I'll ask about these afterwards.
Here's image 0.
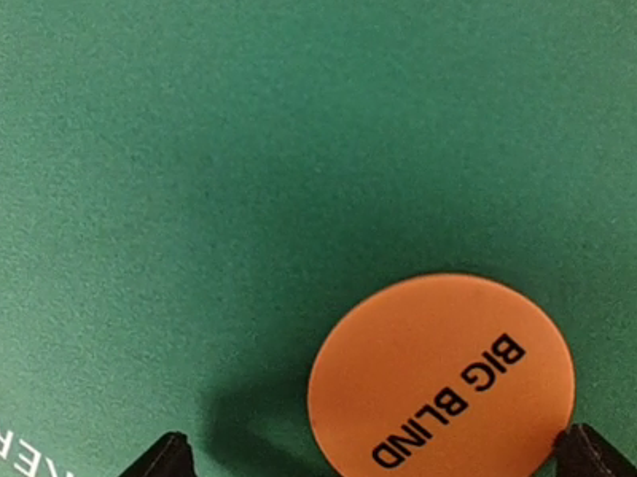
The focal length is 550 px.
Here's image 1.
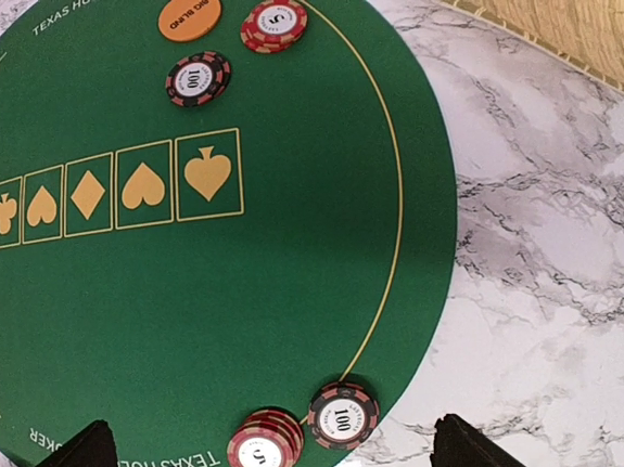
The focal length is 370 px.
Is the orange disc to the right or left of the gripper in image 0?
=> Right
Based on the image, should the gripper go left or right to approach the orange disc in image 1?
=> Left
